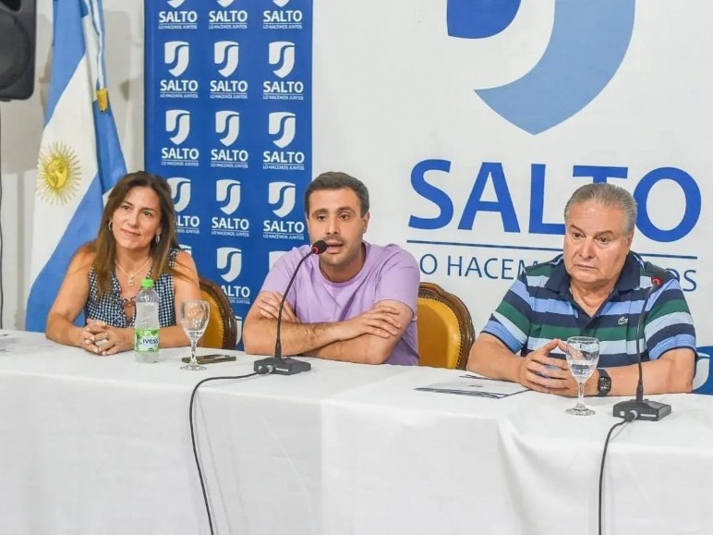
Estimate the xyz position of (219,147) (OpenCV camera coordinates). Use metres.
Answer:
(-0.59, -0.52, 4.47)

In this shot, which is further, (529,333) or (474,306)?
(474,306)

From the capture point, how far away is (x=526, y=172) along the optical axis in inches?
157

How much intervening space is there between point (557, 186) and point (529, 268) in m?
1.14

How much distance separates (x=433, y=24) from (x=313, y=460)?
7.51ft

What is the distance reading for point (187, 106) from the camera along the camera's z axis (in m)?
4.51

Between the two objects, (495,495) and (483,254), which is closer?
(495,495)

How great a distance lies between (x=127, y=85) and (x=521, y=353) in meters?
2.54

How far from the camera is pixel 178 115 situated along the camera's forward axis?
178 inches

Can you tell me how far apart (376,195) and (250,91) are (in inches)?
28.2

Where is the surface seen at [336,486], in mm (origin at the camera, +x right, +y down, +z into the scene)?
(-43, 479, 2266)

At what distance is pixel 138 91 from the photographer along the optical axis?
461cm

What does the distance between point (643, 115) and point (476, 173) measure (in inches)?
26.2

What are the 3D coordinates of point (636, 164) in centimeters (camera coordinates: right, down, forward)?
(104, -38, 383)

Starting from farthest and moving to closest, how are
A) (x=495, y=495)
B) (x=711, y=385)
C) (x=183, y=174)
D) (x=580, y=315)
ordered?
(x=183, y=174), (x=711, y=385), (x=580, y=315), (x=495, y=495)

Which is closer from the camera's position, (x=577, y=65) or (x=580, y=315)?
(x=580, y=315)

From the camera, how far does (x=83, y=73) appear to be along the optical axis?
4.33 meters

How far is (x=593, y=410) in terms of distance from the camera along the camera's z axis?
2251mm

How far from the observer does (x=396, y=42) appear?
4.14m

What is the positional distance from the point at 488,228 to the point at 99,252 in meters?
1.51

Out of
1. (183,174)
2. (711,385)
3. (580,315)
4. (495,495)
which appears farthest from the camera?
(183,174)

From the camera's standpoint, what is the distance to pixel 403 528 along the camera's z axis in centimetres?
219

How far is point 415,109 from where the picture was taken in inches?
163
